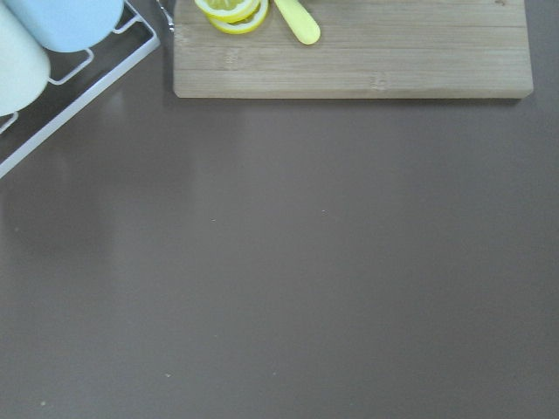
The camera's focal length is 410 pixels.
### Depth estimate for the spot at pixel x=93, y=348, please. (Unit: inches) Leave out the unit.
13.9

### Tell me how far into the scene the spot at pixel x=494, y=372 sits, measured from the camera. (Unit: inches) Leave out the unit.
14.1

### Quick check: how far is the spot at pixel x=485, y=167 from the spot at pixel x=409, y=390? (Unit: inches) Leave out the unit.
8.4

